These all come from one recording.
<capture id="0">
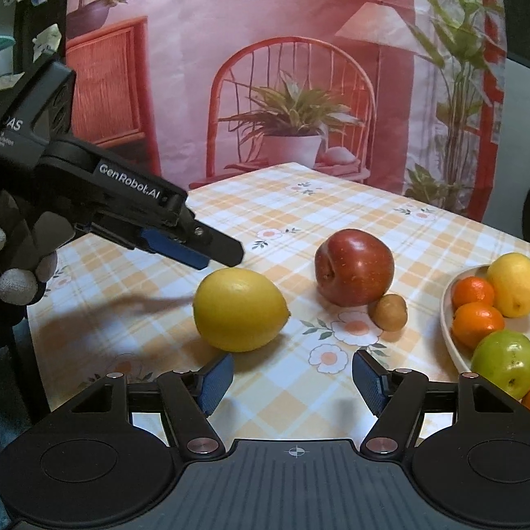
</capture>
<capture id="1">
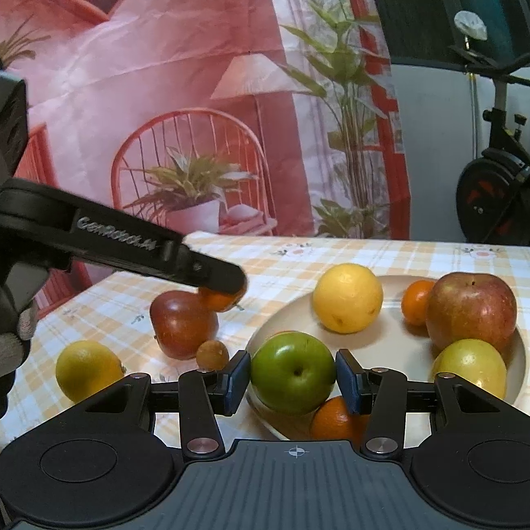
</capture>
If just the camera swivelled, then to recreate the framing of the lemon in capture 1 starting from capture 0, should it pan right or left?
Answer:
Left
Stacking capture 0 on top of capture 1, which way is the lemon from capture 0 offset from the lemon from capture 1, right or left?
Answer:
Left
